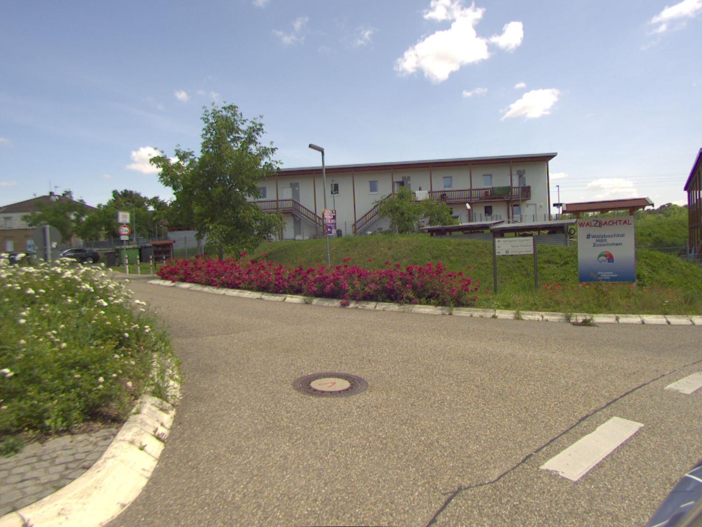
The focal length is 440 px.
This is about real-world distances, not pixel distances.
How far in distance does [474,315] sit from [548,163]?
3598 centimetres

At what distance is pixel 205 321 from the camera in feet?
28.5

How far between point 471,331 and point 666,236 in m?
49.3

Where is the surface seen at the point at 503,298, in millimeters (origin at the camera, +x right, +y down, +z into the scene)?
(3994, 881, 11468)

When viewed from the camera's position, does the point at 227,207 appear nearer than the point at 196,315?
No

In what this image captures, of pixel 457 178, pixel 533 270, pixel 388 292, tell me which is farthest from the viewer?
pixel 457 178

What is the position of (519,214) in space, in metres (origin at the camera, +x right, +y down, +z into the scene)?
(15.96, -4.49, 41.23)

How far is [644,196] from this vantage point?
11.4 m

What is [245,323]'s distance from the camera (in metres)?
8.69

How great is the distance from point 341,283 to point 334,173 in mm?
31044

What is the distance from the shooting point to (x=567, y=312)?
9.70 metres

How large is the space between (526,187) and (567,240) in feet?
77.6

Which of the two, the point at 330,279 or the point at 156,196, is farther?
the point at 156,196

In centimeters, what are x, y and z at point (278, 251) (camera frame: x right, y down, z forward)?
(-337, -54, 2018)

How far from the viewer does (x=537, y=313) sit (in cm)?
992

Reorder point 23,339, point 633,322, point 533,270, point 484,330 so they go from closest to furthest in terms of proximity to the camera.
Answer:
point 23,339 → point 484,330 → point 633,322 → point 533,270

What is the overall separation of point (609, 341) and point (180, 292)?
1234 cm

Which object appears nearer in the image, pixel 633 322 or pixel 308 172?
pixel 633 322

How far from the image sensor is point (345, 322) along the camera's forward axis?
29.3 feet

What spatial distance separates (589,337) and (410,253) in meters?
8.44

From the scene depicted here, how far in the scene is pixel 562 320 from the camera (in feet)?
31.4

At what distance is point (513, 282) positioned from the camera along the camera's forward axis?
1334 centimetres

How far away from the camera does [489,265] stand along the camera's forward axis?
14.4 meters
